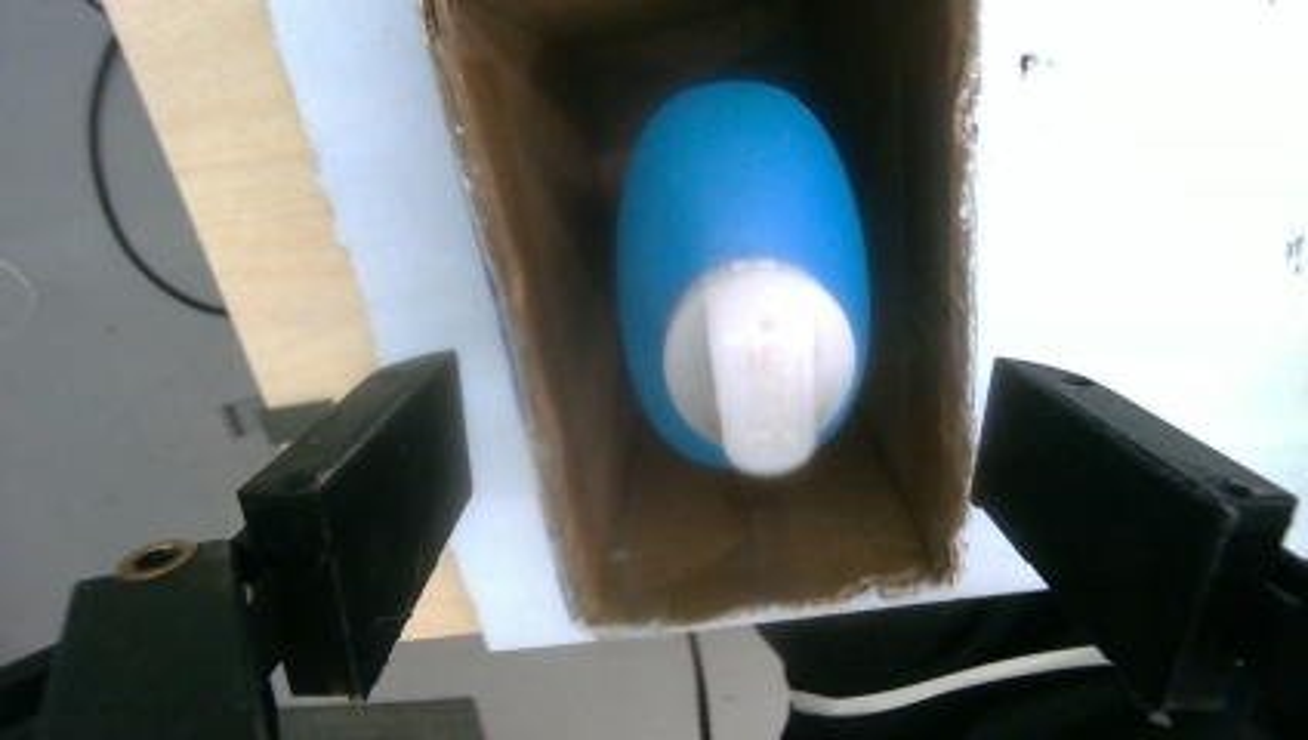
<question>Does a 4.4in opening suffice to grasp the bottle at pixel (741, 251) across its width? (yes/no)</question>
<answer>Yes</answer>
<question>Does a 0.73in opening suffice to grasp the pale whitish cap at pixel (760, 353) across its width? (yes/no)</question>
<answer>No</answer>
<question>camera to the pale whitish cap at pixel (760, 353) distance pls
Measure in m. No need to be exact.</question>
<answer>It's roughly 0.11m from the lens.</answer>
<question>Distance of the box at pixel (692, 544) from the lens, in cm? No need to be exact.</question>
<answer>Approximately 19cm.</answer>
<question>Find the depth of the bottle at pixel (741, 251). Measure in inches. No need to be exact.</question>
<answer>Its depth is about 5in.</answer>
